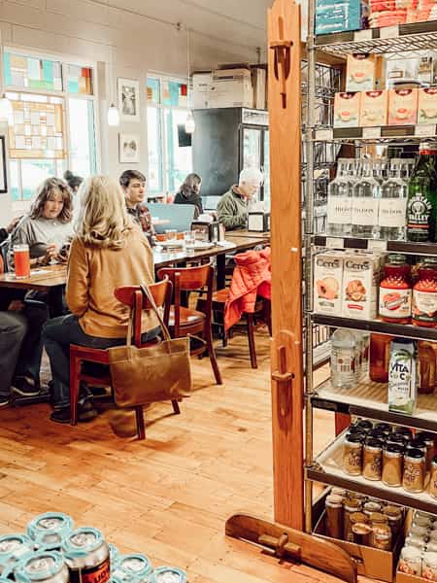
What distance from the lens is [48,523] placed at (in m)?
1.57

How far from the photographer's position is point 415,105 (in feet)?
7.69

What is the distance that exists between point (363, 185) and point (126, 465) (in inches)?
76.0

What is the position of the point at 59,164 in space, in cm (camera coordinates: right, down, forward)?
(-178, -142, 752)

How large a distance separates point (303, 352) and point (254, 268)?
236cm

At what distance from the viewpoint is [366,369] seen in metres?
2.88

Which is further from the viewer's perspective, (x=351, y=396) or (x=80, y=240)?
(x=80, y=240)

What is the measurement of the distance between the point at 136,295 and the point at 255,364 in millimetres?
1790

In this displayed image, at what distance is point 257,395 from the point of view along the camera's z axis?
4.56 meters

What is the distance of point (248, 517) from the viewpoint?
2833 mm

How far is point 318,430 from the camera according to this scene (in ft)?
13.1

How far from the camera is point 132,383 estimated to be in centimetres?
357

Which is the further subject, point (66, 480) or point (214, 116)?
point (214, 116)

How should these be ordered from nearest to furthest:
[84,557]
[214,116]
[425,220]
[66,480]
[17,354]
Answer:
[84,557]
[425,220]
[66,480]
[17,354]
[214,116]

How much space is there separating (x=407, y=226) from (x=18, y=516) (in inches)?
81.1

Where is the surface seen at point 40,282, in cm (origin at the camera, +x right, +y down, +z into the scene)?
(-107, -6, 406)

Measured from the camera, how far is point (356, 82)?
8.24ft

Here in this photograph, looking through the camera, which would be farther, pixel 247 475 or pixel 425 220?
pixel 247 475

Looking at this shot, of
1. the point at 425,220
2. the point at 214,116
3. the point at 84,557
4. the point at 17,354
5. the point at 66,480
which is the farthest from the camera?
the point at 214,116

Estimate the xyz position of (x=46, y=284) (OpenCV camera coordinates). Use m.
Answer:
(-1.02, -0.04, 4.01)

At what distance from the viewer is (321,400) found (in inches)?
104

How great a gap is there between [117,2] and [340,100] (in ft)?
20.1

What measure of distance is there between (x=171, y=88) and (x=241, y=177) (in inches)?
110
